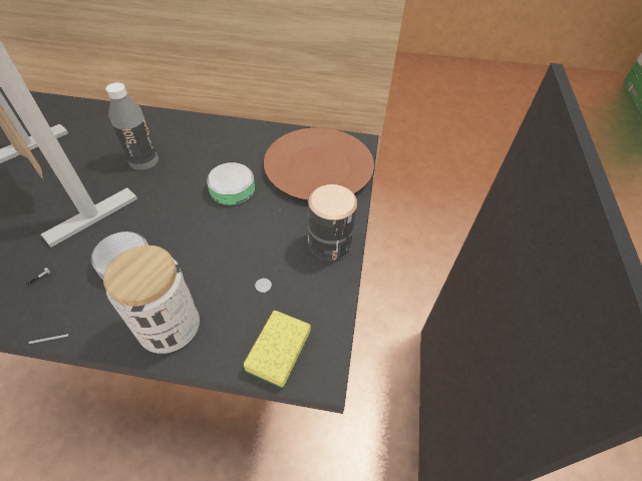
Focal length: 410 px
If I'm looking through this camera, how far away is the jar @ (151, 298)? Answer: around 47.9 cm
If I'm looking through this camera, how far away is the bottle @ (130, 128)? Answer: around 74.2 cm
If I'm looking through this camera, how far away is the sponge @ (277, 349)? Answer: around 56.3 cm
If I'm looking through this camera, how far away is the can @ (231, 183)? Answer: around 74.8 cm
If I'm looking through this camera, how far away is point (235, 193)? Answer: around 73.9 cm
If I'm looking through this camera, how far away is point (82, 62)? Answer: around 103.7 cm
Give me the range from the camera to point (62, 21). Answer: around 96.0 cm
